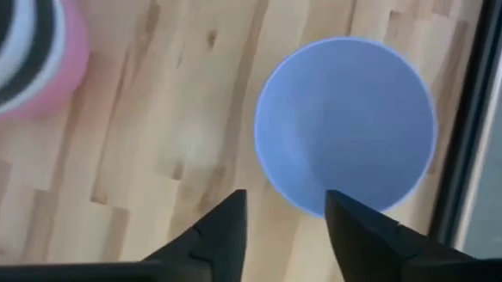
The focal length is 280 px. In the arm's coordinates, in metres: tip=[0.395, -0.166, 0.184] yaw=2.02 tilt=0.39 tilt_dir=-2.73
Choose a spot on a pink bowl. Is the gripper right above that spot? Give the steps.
Pink bowl: at (52, 95)
Where the gripper would land: (278, 181)
Error right in the image ≈ -0.195 m
Error up in the image ≈ 0.073 m
Image right, in the arm's axes = (cos(yaw), sin(yaw)) = (cos(2.02), sin(2.02)) = (-0.434, 0.901)
Image up, in the arm's axes = (-sin(yaw), cos(yaw)) = (-0.901, -0.434)
Move = error right * image right + error up * image up = -0.195 * (-0.434, 0.901) + 0.073 * (-0.901, -0.434) = (0.019, -0.207) m
New position = tip + move = (0.395, -0.166) + (0.019, -0.207) = (0.414, -0.373) m
Length of the move = sqrt(0.019^2 + (-0.207)^2) = 0.208 m
Lined up (within 0.02 m)? 0.208 >= 0.02, so no
